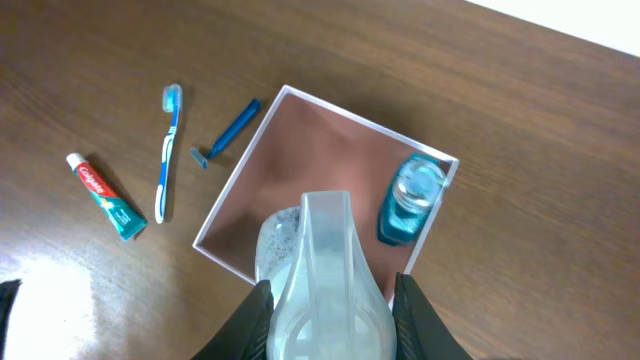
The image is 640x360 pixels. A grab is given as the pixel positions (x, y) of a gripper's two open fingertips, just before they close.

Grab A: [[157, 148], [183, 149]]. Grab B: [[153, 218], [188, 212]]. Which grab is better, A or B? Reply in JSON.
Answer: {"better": "A", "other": "off_balance"}

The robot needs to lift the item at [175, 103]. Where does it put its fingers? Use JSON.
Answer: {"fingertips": [[159, 150], [180, 148]]}

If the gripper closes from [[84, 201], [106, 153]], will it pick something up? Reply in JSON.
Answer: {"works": true}

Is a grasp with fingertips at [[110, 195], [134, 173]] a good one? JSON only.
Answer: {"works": false, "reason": "finger_hits_object"}

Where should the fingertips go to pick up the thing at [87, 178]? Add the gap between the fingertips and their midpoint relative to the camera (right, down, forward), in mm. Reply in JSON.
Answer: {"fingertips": [[93, 202], [118, 181]], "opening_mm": 43, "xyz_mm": [-286, 17, 437]}

